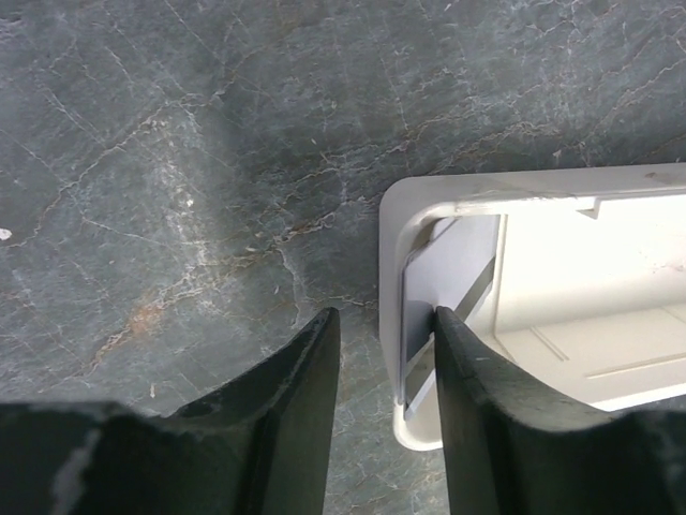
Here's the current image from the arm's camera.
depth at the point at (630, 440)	1.3 inches.
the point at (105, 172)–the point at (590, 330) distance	8.9 inches.
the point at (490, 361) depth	3.7 inches.
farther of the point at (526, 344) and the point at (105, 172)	The point at (526, 344).
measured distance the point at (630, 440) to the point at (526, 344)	7.9 inches.
